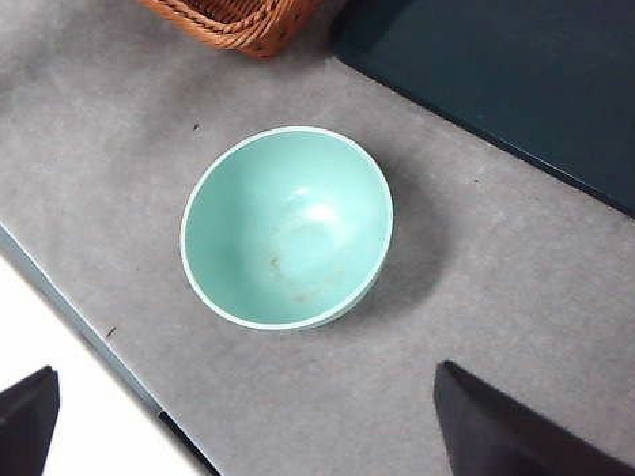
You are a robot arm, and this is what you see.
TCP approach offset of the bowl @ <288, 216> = 10.4 inches
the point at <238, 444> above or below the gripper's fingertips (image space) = below
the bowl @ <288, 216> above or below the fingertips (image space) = above
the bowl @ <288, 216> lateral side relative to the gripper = right
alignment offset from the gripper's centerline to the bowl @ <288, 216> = 1.0 inches to the right, 2.3 inches down
